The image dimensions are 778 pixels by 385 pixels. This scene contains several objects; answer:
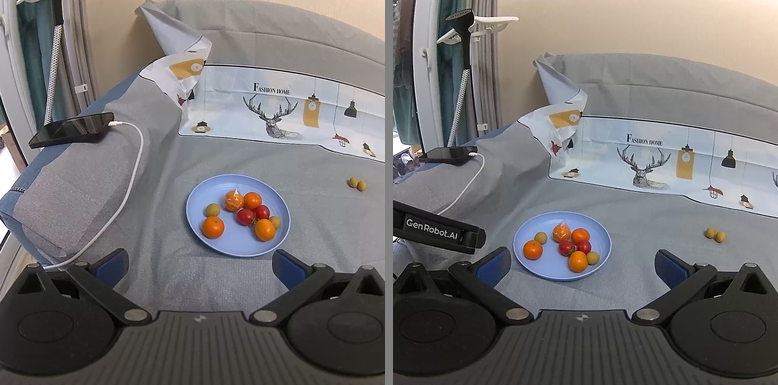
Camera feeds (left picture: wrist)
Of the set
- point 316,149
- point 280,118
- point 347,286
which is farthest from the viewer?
point 280,118

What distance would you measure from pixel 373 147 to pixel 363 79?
0.266m

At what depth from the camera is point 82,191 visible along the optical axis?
0.837 feet

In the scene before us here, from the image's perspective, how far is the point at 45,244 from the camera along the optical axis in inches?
8.13

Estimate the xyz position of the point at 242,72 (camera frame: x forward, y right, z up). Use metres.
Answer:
(0.632, 0.160, 0.396)

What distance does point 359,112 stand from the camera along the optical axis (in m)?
0.604

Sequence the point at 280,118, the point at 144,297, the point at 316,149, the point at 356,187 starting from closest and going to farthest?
the point at 144,297 < the point at 356,187 < the point at 316,149 < the point at 280,118

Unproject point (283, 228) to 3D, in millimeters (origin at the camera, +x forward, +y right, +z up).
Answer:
(379, 167, -67)

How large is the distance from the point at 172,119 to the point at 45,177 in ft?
1.132

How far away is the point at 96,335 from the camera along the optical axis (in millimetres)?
45

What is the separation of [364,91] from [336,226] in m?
0.579

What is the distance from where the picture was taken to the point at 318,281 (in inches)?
2.86

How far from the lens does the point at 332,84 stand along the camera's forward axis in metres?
0.584

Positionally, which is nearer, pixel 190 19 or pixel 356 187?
pixel 356 187

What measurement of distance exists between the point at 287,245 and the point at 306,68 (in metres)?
0.595

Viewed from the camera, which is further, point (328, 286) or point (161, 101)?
point (161, 101)

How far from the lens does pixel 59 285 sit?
3.08 inches

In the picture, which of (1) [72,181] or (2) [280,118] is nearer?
(1) [72,181]

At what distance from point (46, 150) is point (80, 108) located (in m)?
0.560

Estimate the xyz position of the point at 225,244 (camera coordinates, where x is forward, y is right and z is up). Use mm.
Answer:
(368, 56, -88)

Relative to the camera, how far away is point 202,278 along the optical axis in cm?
32.2

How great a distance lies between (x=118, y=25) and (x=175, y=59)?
457 mm

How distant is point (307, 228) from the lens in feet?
1.293
